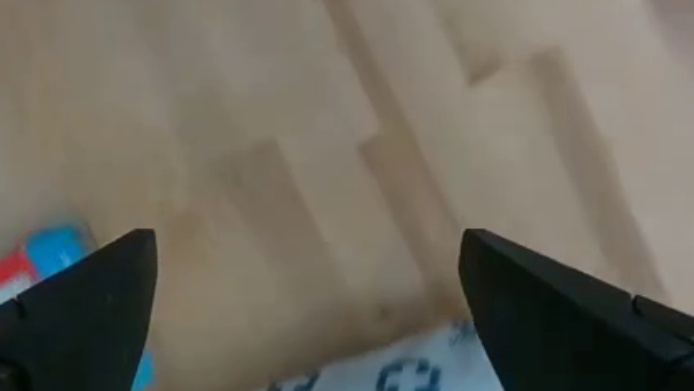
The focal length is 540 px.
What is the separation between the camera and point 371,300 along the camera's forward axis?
244 millimetres

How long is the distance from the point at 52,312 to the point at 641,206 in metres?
0.261

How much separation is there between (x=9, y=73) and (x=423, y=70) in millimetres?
172

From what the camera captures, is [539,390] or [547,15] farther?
[547,15]

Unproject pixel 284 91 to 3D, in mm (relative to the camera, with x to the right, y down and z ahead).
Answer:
(-27, -43, 222)

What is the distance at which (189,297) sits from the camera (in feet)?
0.745

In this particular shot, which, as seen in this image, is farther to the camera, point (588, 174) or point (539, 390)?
point (588, 174)

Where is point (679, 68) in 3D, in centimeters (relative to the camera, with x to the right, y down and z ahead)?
(14.6, -5.7, 25.7)

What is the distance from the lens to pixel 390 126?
23.4 cm

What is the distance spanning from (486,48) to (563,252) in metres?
0.099

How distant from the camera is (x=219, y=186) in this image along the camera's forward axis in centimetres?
22.3

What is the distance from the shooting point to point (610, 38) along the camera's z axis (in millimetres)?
248

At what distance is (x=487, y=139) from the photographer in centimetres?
24.3

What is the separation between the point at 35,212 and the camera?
0.208 meters

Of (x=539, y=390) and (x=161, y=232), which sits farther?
(x=161, y=232)

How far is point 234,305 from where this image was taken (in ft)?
0.760

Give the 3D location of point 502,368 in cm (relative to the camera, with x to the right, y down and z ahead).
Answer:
(2.6, 3.0, 9.8)

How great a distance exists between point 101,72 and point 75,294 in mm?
161

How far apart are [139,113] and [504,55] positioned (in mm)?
157

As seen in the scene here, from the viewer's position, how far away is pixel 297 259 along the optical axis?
23.4 centimetres

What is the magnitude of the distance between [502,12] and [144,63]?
15.2 cm
